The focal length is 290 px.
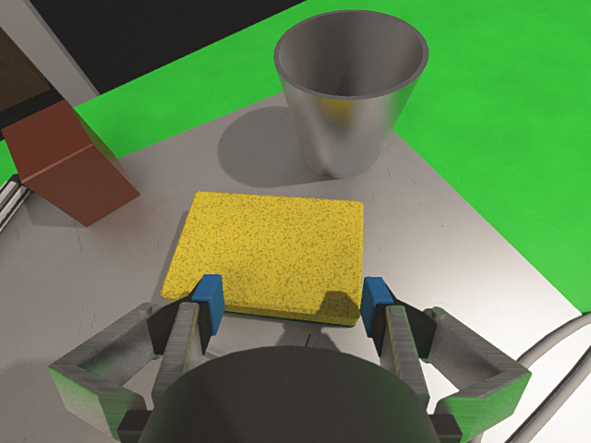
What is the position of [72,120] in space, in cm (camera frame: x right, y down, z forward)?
(-14.3, -6.5, 18.7)

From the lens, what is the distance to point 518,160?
0.708ft

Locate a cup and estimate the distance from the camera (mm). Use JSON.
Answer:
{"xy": [348, 69], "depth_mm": 208}

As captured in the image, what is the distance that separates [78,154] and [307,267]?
0.495 feet

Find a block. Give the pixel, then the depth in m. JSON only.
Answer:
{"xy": [68, 163], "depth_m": 0.174}

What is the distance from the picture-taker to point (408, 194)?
206mm

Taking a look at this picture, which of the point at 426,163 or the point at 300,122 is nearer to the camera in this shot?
the point at 300,122

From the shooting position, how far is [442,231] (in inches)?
7.47

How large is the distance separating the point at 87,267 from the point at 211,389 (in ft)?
0.62

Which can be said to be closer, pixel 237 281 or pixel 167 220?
pixel 237 281

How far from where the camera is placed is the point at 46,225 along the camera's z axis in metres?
0.21

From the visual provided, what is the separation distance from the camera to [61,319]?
0.589ft

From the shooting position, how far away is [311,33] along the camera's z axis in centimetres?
18.6

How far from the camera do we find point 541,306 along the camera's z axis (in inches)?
6.42

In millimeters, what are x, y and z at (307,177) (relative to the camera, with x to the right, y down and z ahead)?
(9, -33, 219)

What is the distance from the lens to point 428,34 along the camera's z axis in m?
0.30

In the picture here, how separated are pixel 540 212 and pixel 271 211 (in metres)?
0.18

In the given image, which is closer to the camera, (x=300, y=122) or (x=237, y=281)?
(x=237, y=281)

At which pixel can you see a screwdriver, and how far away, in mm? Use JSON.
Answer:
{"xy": [11, 197], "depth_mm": 217}

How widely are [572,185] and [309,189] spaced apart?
0.597 ft

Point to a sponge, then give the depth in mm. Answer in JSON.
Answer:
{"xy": [273, 256], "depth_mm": 160}
